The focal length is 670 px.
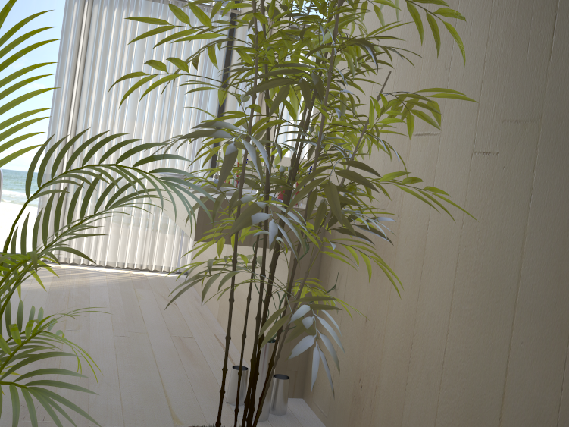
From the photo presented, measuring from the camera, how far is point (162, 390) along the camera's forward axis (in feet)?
8.78

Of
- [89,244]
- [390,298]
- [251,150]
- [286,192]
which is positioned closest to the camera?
[251,150]

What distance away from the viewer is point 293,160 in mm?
1599

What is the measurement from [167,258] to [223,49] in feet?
5.37

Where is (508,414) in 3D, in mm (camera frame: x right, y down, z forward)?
(497, 445, 1526)

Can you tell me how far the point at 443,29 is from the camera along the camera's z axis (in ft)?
6.48

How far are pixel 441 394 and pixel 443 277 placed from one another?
0.30 meters

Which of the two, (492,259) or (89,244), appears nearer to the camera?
(492,259)

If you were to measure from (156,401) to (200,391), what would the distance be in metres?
0.22

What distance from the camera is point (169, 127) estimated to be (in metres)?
4.98

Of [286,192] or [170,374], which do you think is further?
[170,374]

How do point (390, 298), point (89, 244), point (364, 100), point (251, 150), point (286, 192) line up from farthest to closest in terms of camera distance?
point (89, 244) → point (364, 100) → point (390, 298) → point (286, 192) → point (251, 150)

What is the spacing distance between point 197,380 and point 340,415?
2.32 feet

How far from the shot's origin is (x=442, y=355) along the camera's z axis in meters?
1.81

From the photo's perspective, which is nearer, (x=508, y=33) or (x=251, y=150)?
(x=251, y=150)

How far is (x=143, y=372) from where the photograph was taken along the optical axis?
112 inches

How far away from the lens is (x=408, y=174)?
6.89ft

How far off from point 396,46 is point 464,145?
0.63 metres

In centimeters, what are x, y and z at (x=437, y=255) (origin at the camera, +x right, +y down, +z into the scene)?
(43, 12, 188)

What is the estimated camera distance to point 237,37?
5.02 meters

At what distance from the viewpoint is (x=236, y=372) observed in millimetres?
2615

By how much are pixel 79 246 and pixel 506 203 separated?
387 centimetres

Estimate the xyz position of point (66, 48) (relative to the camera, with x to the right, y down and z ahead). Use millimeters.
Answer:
(-1557, -1178, 4714)
